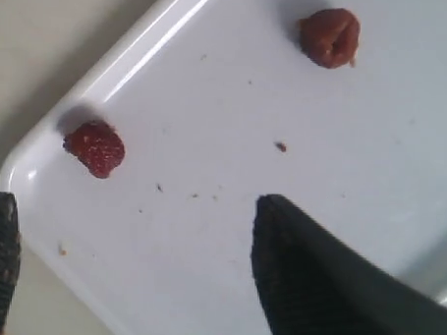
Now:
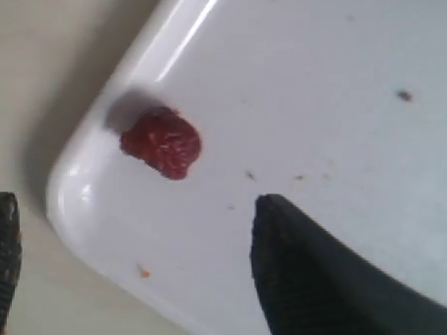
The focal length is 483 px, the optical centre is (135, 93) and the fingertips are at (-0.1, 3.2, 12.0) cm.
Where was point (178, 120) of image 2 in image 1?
[110, 133]
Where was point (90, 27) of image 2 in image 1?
[62, 53]
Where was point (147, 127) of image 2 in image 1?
[85, 131]
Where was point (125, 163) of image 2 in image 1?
[64, 158]
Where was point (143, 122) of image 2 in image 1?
[83, 128]
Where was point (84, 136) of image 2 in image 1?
[39, 133]
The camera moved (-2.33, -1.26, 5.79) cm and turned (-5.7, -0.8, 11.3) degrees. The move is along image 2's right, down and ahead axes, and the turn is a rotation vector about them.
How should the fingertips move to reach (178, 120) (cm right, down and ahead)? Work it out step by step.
Match in image 1: (110, 133)
Lens distortion: small
Without the rotation = (110, 133) rotated by (5.7, 0.8, -11.3) degrees = (120, 89)
Disparity in x = 120 − 178 = -58 px
Pixels from centre = 120 − 135 = -15 px
Depth = (focal length × move right − pixels from centre × move ahead) ÷ disparity = (483 × (-2.33) − (-15) × 5.79) ÷ (-58) = (-1125.39 − (-86.85)) ÷ (-58) = -1038.54 ÷ (-58) = 17.9 cm
Right of the camera = (x − centre x) × depth ÷ focal length = (178 − 135) × 17.9 ÷ 483 = 1.6 cm
Down from the camera = (y − centre y) × depth ÷ focal length = (120 − 93) × 17.9 ÷ 483 = 1.0 cm
Offset = (right, down, depth) − fingertips = (1.6, 1.0, 17.9) − (-0.1, 3.2, 12.0) = (1.7, -2.2, 5.9) cm
Would closing now pinch that exact spot? no
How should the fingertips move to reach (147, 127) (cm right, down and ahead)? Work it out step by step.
Match in image 1: (85, 131)
Lens distortion: small
Without the rotation = (85, 131) rotated by (5.7, 0.8, -11.3) degrees = (96, 92)
Disparity in x = 96 − 147 = -51 px
Pixels from centre = 96 − 135 = -39 px
Depth = (focal length × move right − pixels from centre × move ahead) ÷ disparity = (483 × (-2.33) − (-39) × 5.79) ÷ (-51) = (-1125.39 − (-225.81)) ÷ (-51) = -899.58 ÷ (-51) = 17.6 cm
Right of the camera = (x − centre x) × depth ÷ focal length = (147 − 135) × 17.6 ÷ 483 = 0.4 cm
Down from the camera = (y − centre y) × depth ÷ focal length = (127 − 93) × 17.6 ÷ 483 = 1.2 cm
Offset = (right, down, depth) − fingertips = (0.4, 1.2, 17.6) − (-0.1, 3.2, 12.0) = (0.5, -2.0, 5.6) cm
Would closing now pinch that exact spot? no
